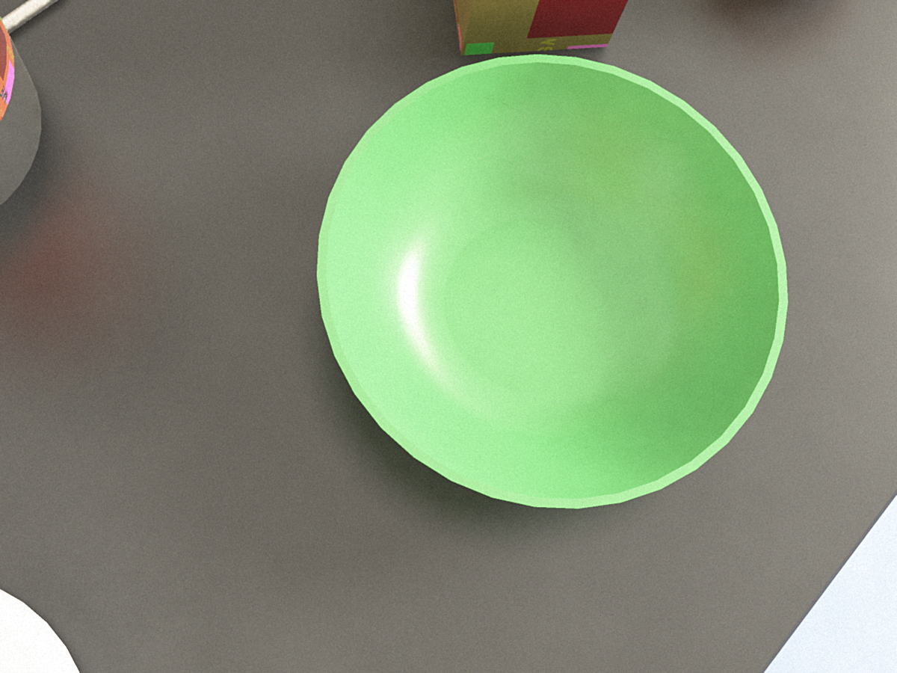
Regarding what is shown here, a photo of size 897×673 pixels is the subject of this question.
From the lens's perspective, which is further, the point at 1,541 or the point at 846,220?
the point at 846,220

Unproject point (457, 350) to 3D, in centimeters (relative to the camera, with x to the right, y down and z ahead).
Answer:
(0.3, 0.5, 42.0)

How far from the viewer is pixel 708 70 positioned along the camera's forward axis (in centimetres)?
46.6

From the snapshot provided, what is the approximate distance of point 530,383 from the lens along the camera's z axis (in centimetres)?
42.0

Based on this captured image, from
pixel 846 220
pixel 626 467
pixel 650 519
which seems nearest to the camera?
pixel 626 467

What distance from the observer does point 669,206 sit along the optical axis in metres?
0.43

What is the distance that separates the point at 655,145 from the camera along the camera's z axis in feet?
1.39

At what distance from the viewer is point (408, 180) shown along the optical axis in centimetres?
41.7

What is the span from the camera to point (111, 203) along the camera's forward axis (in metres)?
0.43

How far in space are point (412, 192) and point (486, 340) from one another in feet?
0.20

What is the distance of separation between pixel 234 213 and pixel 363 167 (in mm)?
60

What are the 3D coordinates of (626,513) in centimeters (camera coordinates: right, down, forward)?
(6.3, 6.3, 41.5)

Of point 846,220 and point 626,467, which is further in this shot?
point 846,220

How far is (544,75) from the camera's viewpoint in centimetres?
41.4

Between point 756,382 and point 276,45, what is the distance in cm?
22.0

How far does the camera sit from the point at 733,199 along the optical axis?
0.41 m

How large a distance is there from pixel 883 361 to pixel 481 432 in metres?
0.16

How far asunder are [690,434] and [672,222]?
0.08 metres

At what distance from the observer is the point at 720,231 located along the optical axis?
418mm

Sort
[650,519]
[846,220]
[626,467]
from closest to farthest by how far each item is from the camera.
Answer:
[626,467], [650,519], [846,220]

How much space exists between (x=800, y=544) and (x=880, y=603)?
0.74 meters

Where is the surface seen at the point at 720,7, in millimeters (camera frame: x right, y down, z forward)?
(111, -134, 474)

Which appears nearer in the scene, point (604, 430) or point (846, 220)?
point (604, 430)
